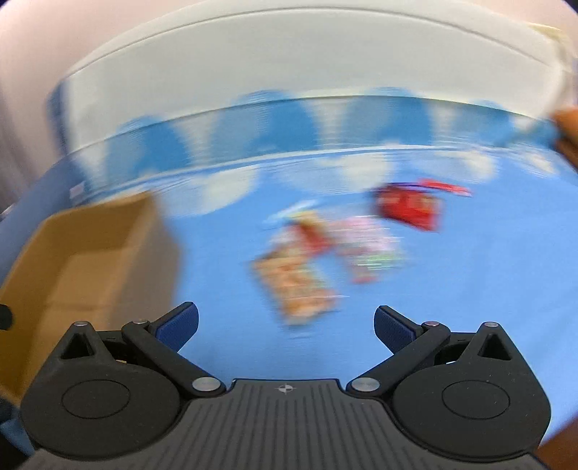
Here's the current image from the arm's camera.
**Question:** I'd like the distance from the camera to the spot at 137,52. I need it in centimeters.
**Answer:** 43 centimeters

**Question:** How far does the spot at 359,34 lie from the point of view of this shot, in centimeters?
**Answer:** 44 centimeters

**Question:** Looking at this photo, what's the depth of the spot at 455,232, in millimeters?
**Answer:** 383 millimeters

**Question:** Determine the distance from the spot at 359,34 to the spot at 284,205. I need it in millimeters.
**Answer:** 419 millimeters

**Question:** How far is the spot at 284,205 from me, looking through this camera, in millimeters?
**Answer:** 478 millimeters

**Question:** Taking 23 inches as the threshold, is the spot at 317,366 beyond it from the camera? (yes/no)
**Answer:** No

